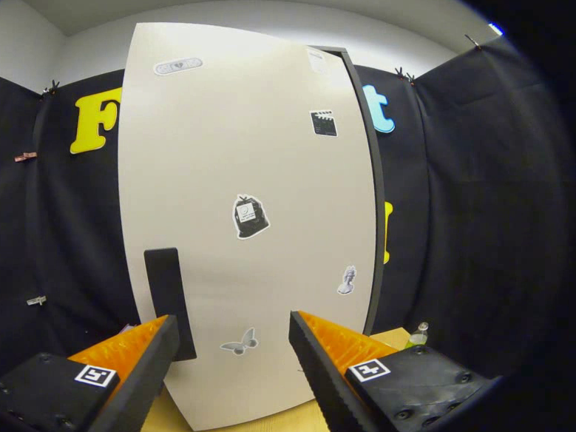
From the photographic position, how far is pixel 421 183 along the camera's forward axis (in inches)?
39.96

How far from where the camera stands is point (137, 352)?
0.275 feet

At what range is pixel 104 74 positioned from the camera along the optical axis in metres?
0.652

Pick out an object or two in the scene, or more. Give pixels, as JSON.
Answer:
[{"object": "shoe cabinet door", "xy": [243, 219]}, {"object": "small bottle", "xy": [420, 335]}, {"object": "narrow dark handle", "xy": [169, 301]}]

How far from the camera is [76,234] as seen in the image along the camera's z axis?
0.627 meters

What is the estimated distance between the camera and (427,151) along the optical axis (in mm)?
1016

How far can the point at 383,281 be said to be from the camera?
3.265 ft

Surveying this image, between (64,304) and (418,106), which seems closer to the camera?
(64,304)

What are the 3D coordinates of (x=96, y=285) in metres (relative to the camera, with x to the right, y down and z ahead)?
(-0.676, 0.304, 0.644)

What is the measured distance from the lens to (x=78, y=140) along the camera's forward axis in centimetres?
64.2

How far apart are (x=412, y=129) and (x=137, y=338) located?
1259 millimetres

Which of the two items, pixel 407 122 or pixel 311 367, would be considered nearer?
pixel 311 367

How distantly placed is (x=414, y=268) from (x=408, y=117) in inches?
31.94

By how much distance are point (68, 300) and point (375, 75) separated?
5.836 ft

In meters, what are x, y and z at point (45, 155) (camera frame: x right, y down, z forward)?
(-0.969, -0.298, 0.588)

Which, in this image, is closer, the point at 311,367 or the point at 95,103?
the point at 311,367

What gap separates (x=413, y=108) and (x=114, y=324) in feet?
5.680

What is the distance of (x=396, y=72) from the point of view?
989mm
